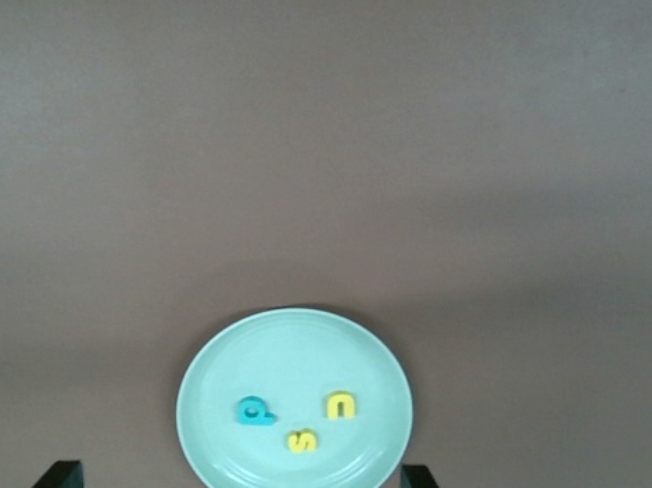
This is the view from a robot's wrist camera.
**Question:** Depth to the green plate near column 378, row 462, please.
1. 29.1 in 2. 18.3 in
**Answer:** 2.

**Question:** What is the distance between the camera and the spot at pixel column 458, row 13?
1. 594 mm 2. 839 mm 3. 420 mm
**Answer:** 3.

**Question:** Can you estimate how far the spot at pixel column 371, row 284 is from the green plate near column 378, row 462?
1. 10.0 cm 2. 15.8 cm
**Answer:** 2.

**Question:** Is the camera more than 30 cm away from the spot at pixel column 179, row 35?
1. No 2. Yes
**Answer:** 2.

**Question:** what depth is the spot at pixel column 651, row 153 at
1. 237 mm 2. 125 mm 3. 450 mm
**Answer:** 3.

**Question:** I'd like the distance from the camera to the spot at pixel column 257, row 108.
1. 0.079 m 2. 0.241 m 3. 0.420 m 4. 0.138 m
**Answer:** 3.

